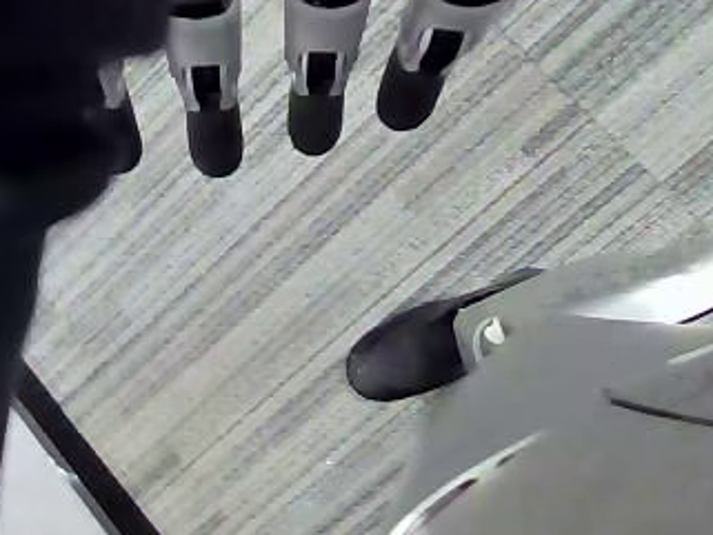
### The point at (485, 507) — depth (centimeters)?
It's about 16.7 cm away.

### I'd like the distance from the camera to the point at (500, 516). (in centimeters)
The camera is 16.1 cm from the point at (500, 516).

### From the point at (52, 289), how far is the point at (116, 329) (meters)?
It's about 0.087 m.

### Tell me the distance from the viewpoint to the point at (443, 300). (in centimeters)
Around 61.1 cm.

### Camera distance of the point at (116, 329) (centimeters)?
Close to 65.0 cm.

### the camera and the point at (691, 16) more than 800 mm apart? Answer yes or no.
No.

